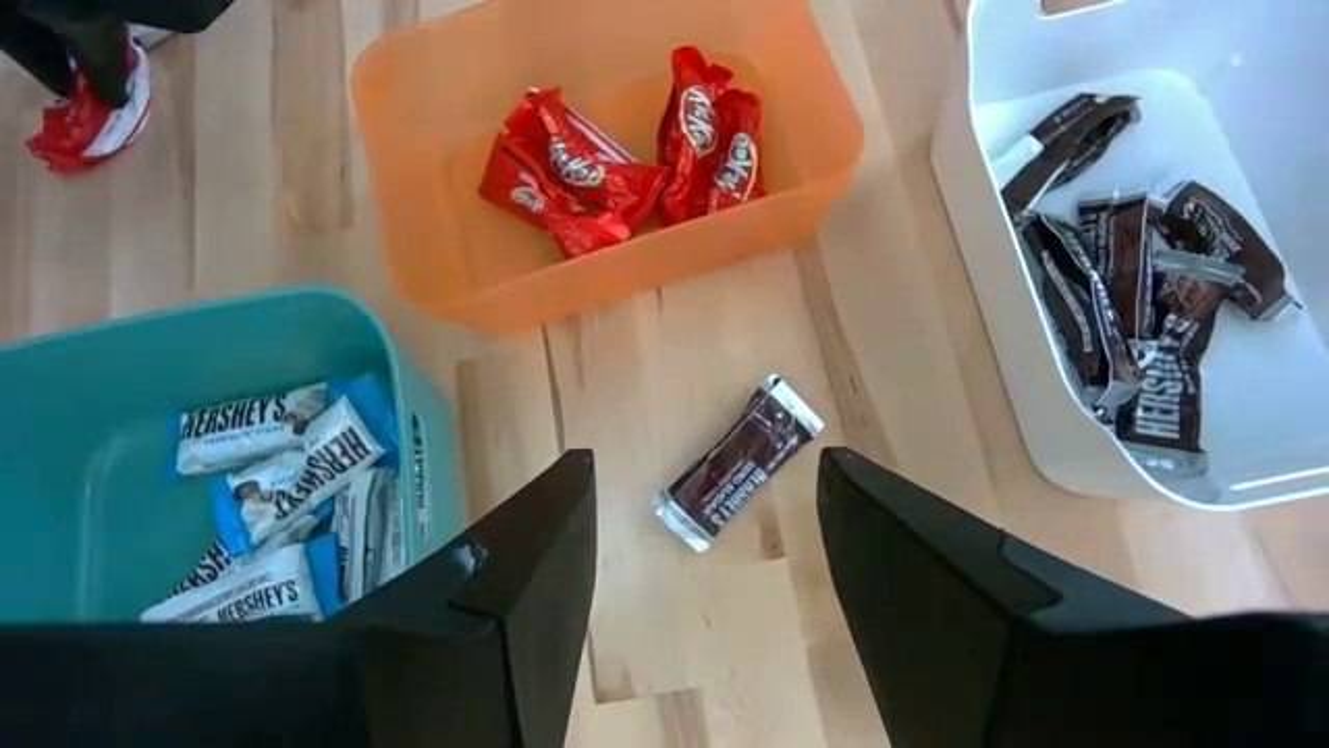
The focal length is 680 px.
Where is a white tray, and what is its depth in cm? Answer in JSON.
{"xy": [1219, 63], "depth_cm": 28.4}
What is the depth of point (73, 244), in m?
0.350
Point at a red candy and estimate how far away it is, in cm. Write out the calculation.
Position in the image: (690, 134)
Edge pixels: (658, 133), (720, 141)
Apparent size = sqrt((720 - 658)^2 + (141 - 133)^2) = 63 px
Physical size: about 2.9 cm
Distance from the camera = focal length * physical size / apparent size = 680 * 2.9 / 63 = 31.3 cm
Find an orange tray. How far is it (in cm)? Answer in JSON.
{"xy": [445, 73], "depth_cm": 29.9}
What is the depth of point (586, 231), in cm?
29.4
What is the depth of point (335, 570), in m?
0.276
